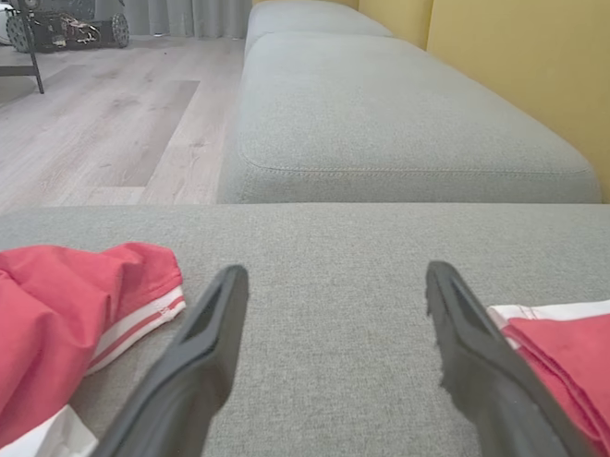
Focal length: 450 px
**Question:** Which one is less deep in the scene, the spot at pixel (587, 230) or the spot at pixel (46, 366)? Reply in plain English.
**Answer:** In the comparison between the spot at pixel (587, 230) and the spot at pixel (46, 366), the closer to the camera is the spot at pixel (46, 366).

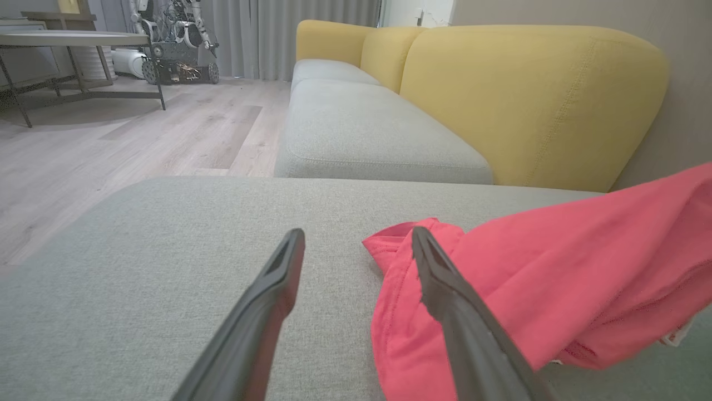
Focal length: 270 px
**Question:** Which one is less deep in the scene, the spot at pixel (336, 75) or the spot at pixel (197, 96)? Reply in plain English.
**Answer:** In the comparison between the spot at pixel (336, 75) and the spot at pixel (197, 96), the closer to the camera is the spot at pixel (336, 75).

